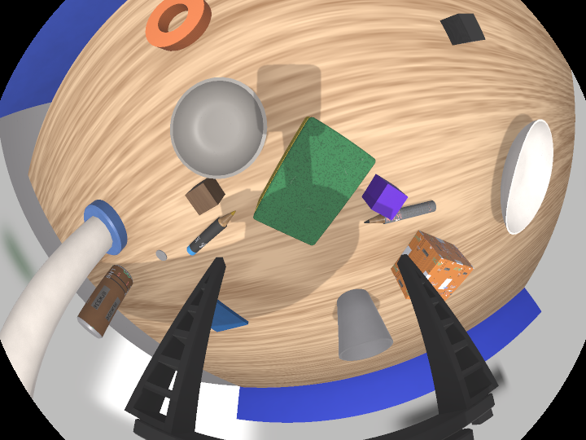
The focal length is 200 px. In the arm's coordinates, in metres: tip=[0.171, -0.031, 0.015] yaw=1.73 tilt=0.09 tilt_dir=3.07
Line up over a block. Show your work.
Block: at (205, 195)
Going straight down, the gripper lands at: (304, 197)
Error right in the picture ≈ -0.088 m
Error up in the picture ≈ -0.002 m
Picture right, in the arm's axes = (cos(yaw), sin(yaw)) = (cos(1.73), sin(1.73)) = (-0.159, 0.987)
Picture up, in the arm's axes = (-sin(yaw), cos(yaw)) = (-0.987, -0.159)
Move = error right × picture right + error up × picture up = -0.088 × (-0.159, 0.987) + (-0.002) × (-0.987, -0.159) = (0.016, -0.087) m
Goal = tip + move = (0.171, -0.031) + (0.016, -0.087) = (0.187, -0.118) m
Distance to move = √(0.016² + (-0.087)²) = 0.088 m
Already lined up (within 0.02 m)? 0.088 ≥ 0.02, so no
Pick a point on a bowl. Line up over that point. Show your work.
Bowl: at (218, 128)
Going straight down, the gripper lands at: (304, 197)
Error right in the picture ≈ -0.075 m
Error up in the picture ≈ 0.056 m
Picture right, in the arm's axes = (cos(yaw), sin(yaw)) = (cos(1.73), sin(1.73)) = (-0.159, 0.987)
Picture up, in the arm's axes = (-sin(yaw), cos(yaw)) = (-0.987, -0.159)
Move = error right × picture right + error up × picture up = -0.075 × (-0.159, 0.987) + 0.056 × (-0.987, -0.159) = (-0.043, -0.083) m
Goal = tip + move = (0.171, -0.031) + (-0.043, -0.083) = (0.128, -0.114) m
Distance to move = √((-0.043)² + (-0.083)²) = 0.093 m
Already lined up (within 0.02 m)? 0.093 ≥ 0.02, so no
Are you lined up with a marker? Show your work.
Marker: at (209, 233)
Going straight down, the gripper lands at: (304, 197)
Error right in the picture ≈ -0.099 m
Error up in the picture ≈ -0.051 m
Picture right, in the arm's axes = (cos(yaw), sin(yaw)) = (cos(1.73), sin(1.73)) = (-0.159, 0.987)
Picture up, in the arm's axes = (-sin(yaw), cos(yaw)) = (-0.987, -0.159)
Move = error right × picture right + error up × picture up = -0.099 × (-0.159, 0.987) + (-0.051) × (-0.987, -0.159) = (0.066, -0.090) m
Goal = tip + move = (0.171, -0.031) + (0.066, -0.090) = (0.237, -0.121) m
Distance to move = √(0.066² + (-0.090)²) = 0.112 m
Lined up (within 0.02 m)? 0.112 ≥ 0.02, so no
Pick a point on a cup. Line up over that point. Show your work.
Cup: at (360, 327)
Going straight down, the gripper lands at: (304, 197)
Error right in the picture ≈ 0.073 m
Error up in the picture ≈ -0.158 m
Picture right, in the arm's axes = (cos(yaw), sin(yaw)) = (cos(1.73), sin(1.73)) = (-0.159, 0.987)
Picture up, in the arm's axes = (-sin(yaw), cos(yaw)) = (-0.987, -0.159)
Move = error right × picture right + error up × picture up = 0.073 × (-0.159, 0.987) + (-0.158) × (-0.987, -0.159) = (0.144, 0.097) m
Goal = tip + move = (0.171, -0.031) + (0.144, 0.097) = (0.315, 0.066) m
Distance to move = √(0.144² + 0.097²) = 0.174 m
Already lined up (within 0.02 m)? 0.174 ≥ 0.02, so no
